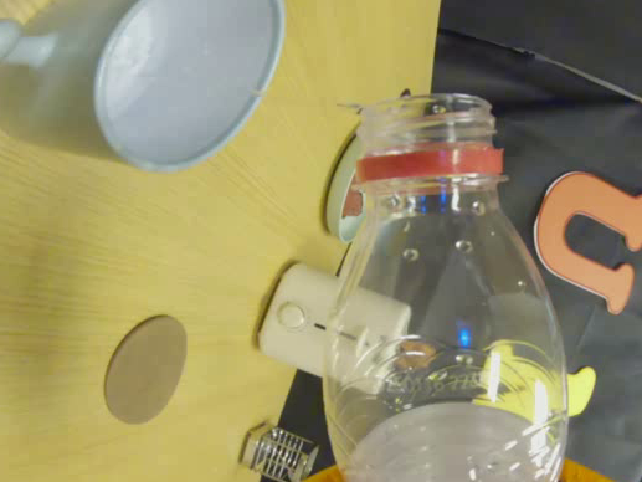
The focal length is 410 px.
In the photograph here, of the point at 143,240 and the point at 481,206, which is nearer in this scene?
the point at 481,206

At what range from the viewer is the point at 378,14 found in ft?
1.629

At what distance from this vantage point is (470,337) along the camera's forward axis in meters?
0.079

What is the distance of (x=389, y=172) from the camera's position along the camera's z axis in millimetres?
90

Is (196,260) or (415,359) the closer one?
(415,359)

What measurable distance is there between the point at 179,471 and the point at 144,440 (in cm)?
10.2

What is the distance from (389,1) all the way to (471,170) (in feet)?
1.900

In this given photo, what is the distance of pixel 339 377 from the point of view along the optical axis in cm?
9.4

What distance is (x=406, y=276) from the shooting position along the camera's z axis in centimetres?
8.6

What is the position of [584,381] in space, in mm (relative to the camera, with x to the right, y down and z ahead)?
(589, 367, 734)

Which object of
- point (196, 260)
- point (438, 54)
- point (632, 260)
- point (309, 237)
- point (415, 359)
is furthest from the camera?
point (438, 54)

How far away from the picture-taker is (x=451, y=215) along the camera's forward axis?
87mm

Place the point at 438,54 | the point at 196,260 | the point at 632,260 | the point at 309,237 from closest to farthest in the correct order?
the point at 196,260 → the point at 309,237 → the point at 632,260 → the point at 438,54

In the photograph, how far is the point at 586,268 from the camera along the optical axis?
2.588 feet

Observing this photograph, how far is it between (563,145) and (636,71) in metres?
0.342

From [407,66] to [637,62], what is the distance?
2.049 feet

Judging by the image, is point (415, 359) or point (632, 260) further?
point (632, 260)

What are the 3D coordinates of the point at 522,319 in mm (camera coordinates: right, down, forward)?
(43, 19, 79)

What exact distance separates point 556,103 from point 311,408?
1030mm

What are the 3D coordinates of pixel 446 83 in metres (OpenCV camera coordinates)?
(0.280, -0.467, 0.935)

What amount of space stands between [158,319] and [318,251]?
350mm

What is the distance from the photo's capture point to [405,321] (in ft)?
0.275

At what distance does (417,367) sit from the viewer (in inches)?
3.20
